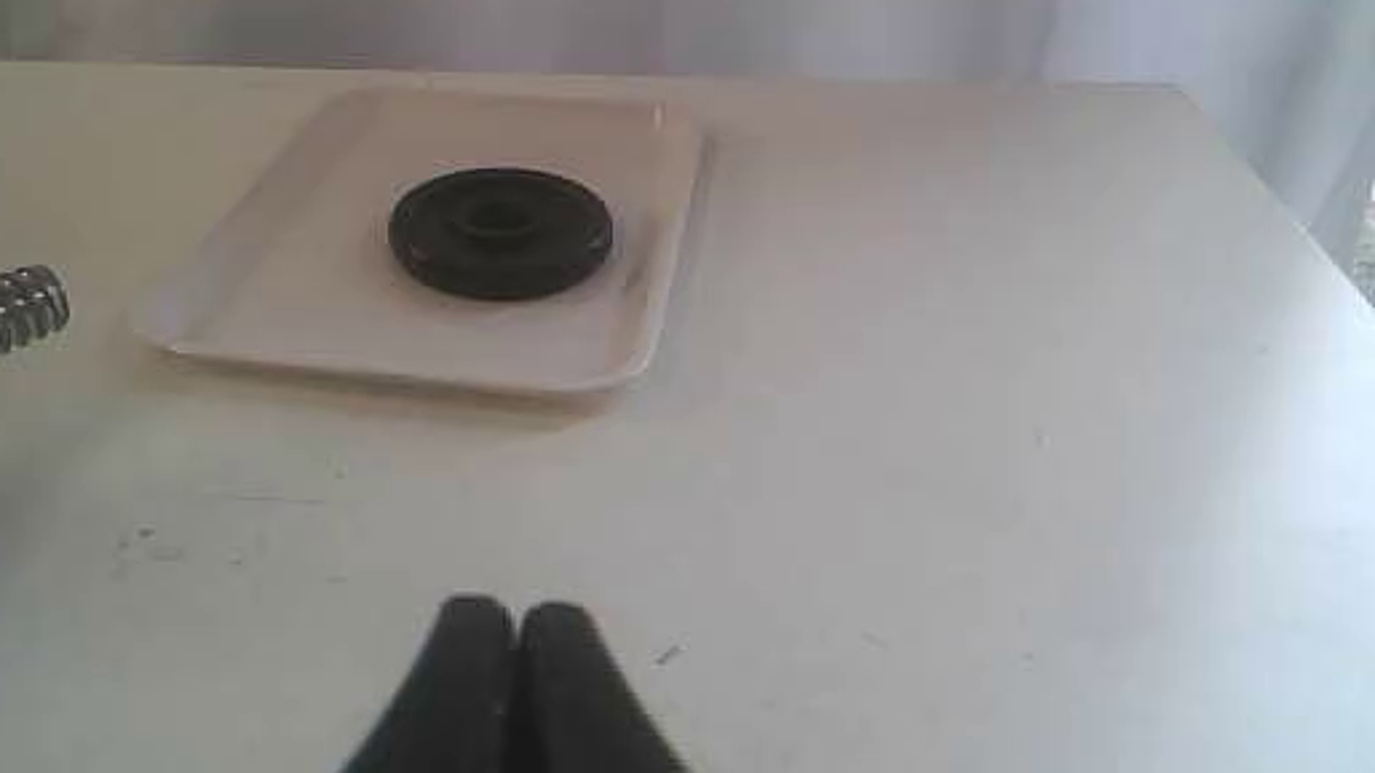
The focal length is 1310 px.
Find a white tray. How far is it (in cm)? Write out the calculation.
Position in the image: (295, 284)
Endpoints: (232, 211), (674, 258)
Size in pixels = sqrt((674 - 232)^2 + (258 - 211)^2) = 444 px
Physical size: about 19.7 cm
Depth = focal length * physical size / size in pixels = 1310 * 19.7 / 444 = 58.1 cm
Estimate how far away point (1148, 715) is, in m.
0.342
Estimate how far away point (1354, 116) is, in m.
0.753
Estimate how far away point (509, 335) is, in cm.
50.1
